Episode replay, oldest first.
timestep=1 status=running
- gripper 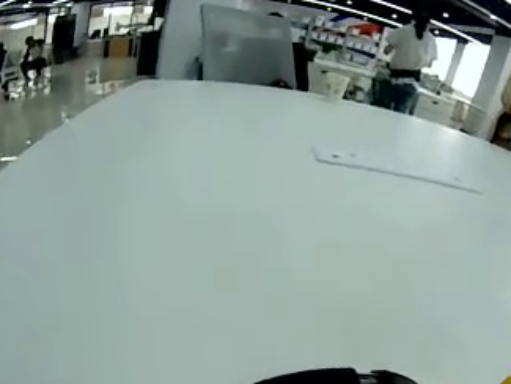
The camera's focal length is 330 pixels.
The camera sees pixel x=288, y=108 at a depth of 77.3 centimeters.
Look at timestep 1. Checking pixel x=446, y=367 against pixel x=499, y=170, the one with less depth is pixel x=446, y=367.
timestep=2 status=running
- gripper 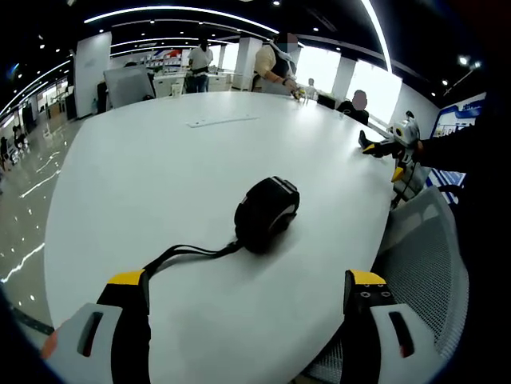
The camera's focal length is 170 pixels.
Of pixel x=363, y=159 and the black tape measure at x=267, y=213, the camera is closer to the black tape measure at x=267, y=213.
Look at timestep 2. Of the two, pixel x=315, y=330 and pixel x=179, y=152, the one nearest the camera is pixel x=315, y=330.
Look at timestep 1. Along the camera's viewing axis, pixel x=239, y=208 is 32.5 centimeters out.
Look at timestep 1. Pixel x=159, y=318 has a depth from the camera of 19.6 centimeters.
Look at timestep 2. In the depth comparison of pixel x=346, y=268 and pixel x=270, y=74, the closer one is pixel x=346, y=268.
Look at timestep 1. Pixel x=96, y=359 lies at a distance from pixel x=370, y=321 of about 18.3 centimeters.
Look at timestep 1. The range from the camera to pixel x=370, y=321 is 20.6 centimeters.
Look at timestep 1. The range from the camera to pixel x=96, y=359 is 16.3 centimeters.
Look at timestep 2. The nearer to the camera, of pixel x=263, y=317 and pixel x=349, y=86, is pixel x=263, y=317.
